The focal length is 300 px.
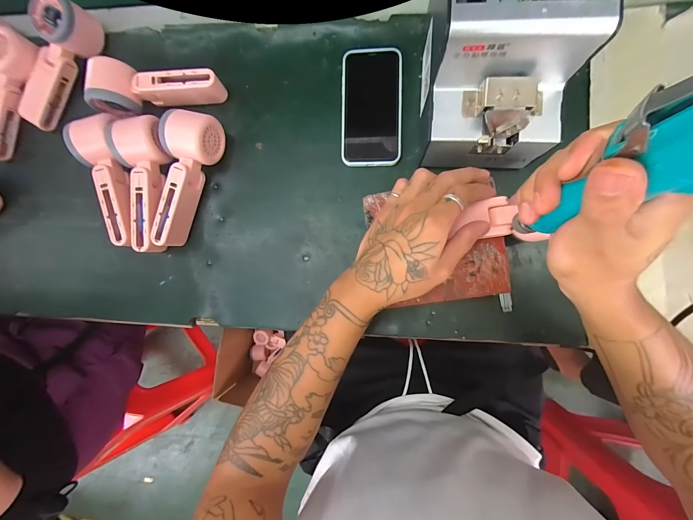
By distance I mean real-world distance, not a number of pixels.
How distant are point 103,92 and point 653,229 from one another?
55.3 cm

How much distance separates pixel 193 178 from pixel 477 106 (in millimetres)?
335

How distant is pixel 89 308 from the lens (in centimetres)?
54.0

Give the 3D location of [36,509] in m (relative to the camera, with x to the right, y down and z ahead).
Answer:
(-0.547, 0.440, 0.523)

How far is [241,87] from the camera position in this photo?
1.317 feet

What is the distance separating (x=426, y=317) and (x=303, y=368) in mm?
165

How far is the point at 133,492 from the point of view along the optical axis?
110.7cm

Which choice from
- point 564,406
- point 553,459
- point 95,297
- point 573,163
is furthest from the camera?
point 564,406

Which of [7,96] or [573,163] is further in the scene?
[7,96]

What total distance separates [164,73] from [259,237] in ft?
0.756

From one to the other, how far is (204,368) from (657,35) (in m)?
1.215

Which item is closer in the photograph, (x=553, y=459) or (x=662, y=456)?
(x=662, y=456)

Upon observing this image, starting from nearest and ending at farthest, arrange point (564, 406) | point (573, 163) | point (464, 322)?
point (573, 163), point (464, 322), point (564, 406)

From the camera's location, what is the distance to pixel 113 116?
0.390m

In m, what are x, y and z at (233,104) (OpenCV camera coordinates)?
(-0.155, -0.212, 0.405)

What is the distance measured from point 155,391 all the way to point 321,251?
71.1cm

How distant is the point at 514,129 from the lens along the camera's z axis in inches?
11.14

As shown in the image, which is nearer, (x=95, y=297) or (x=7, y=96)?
(x=7, y=96)

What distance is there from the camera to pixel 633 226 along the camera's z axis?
0.175m

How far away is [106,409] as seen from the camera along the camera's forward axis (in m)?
0.613

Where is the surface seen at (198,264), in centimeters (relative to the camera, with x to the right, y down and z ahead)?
(-21.2, 0.7, 42.3)

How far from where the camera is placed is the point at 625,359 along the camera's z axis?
9.30 inches

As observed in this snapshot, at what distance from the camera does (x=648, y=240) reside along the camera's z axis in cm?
17.6
